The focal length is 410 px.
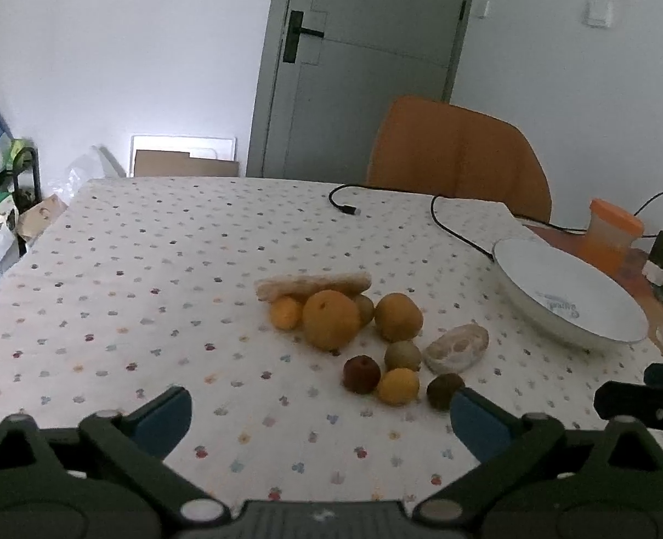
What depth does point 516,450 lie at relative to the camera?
75 millimetres

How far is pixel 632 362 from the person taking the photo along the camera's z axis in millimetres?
344

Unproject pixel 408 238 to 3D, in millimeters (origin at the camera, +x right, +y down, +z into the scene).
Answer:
(94, -39, 494)

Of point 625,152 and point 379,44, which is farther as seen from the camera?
point 379,44

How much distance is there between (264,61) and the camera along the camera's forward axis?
1516 mm

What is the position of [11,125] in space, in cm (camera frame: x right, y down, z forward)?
(-142.2, -67.5, 132.4)

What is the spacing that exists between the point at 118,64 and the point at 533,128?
1629mm

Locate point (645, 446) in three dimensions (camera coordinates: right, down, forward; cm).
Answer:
(7.1, 3.8, 6.5)

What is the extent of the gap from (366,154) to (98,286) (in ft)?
5.464

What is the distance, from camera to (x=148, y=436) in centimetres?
9.9

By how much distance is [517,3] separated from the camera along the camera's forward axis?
124.4 cm

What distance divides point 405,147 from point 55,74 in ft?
5.008

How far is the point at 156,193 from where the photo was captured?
0.488 metres

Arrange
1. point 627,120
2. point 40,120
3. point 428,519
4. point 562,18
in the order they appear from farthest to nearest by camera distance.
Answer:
1. point 40,120
2. point 562,18
3. point 627,120
4. point 428,519

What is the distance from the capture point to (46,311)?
25.8 cm

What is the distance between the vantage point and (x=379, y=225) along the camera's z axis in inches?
20.04

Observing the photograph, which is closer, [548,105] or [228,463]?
[228,463]

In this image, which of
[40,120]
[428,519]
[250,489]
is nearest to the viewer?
[428,519]

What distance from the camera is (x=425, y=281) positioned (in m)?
0.404

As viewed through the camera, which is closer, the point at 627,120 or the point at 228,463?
the point at 228,463

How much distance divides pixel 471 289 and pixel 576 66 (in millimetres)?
1124

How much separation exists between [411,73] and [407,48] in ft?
0.401

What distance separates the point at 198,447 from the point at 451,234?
436 millimetres
